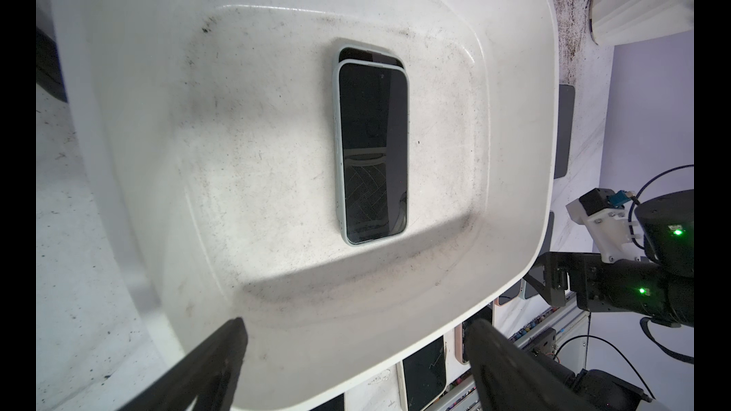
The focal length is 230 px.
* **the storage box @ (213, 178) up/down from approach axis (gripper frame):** 2.5 cm up
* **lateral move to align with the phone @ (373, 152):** 1.2 cm right
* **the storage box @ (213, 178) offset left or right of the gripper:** 11.0 cm left
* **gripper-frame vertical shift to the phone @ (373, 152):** 3.0 cm up
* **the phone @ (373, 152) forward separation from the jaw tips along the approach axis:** 15.1 cm
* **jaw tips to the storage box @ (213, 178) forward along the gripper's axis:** 10.0 cm
